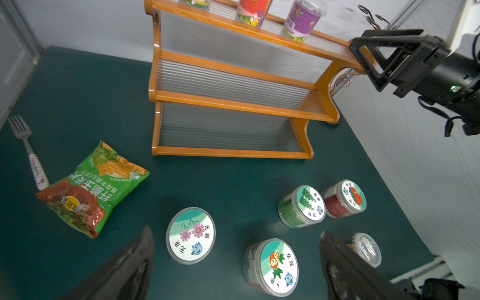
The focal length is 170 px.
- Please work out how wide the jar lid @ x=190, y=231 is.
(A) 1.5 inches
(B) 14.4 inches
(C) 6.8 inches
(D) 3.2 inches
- (D) 3.2 inches
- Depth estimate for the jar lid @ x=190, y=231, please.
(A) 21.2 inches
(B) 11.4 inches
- (B) 11.4 inches
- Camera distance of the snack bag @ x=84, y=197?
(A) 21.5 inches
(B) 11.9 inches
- (B) 11.9 inches
